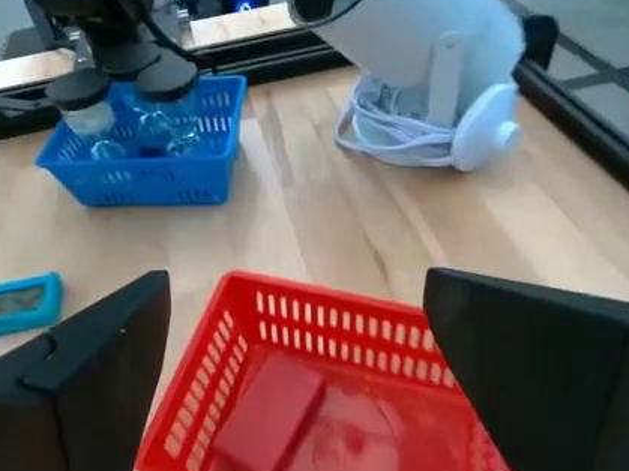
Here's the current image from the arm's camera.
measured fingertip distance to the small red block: 6.7 inches
